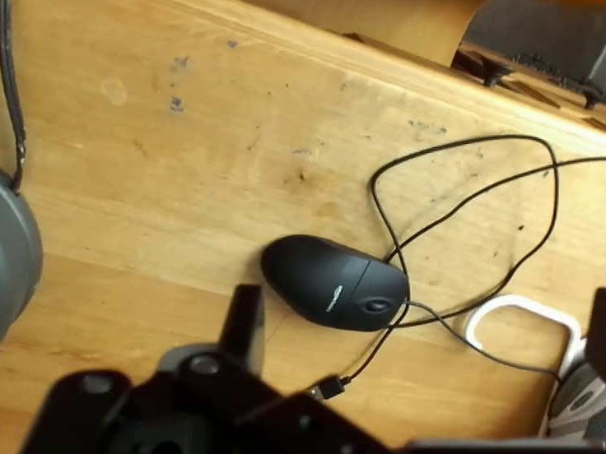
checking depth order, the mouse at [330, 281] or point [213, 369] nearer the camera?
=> point [213, 369]
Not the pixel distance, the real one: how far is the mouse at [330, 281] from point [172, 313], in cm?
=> 12.1
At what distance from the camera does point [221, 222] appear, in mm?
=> 409
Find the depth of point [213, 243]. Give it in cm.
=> 41.6
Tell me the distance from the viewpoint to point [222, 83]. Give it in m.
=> 0.366
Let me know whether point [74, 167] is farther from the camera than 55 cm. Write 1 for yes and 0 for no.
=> 0
